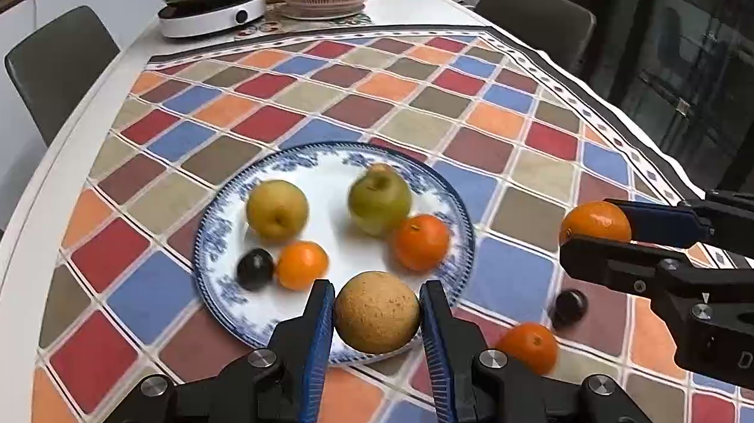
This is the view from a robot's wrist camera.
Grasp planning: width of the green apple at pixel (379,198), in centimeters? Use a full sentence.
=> Measured across, the green apple at pixel (379,198) comes to 4.8 centimetres.
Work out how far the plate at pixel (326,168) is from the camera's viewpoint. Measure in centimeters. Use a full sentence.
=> Along the camera's viewing axis, the plate at pixel (326,168) is 33.7 centimetres out.
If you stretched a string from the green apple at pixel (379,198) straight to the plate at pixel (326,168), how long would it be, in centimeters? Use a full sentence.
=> The distance from the green apple at pixel (379,198) to the plate at pixel (326,168) is 9.4 centimetres.
